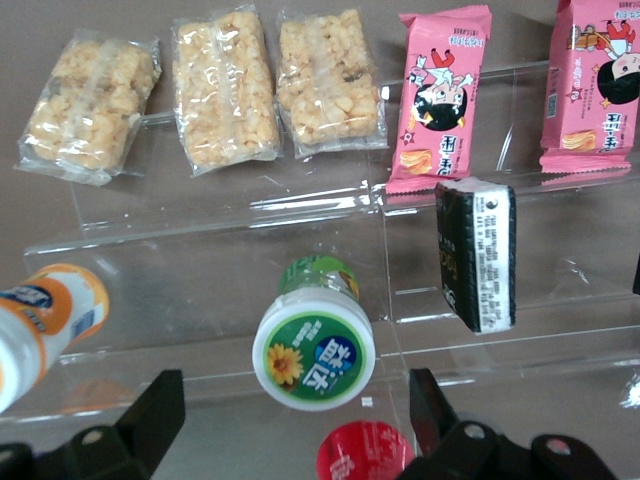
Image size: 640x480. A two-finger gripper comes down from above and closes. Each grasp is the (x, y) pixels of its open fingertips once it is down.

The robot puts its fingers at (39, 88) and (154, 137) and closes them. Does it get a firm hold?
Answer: Yes

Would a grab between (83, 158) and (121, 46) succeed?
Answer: No

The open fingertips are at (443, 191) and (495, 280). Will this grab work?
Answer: No

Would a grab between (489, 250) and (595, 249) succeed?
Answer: No

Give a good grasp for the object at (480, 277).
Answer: [[411, 262], [528, 231]]

